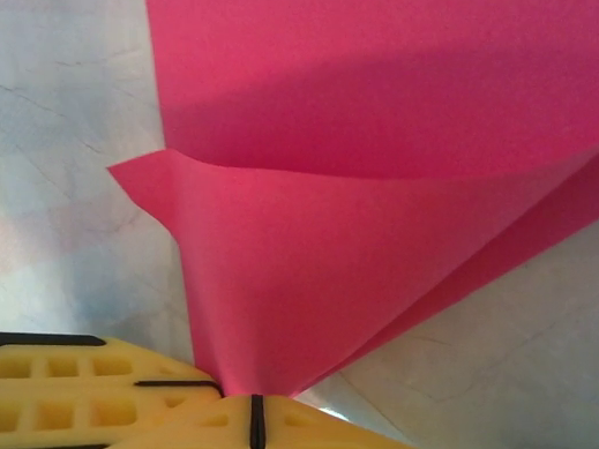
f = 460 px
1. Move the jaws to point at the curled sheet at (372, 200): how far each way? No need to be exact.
Right: 1 inch, up: 2 inches
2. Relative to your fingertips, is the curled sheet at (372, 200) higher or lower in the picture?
Higher
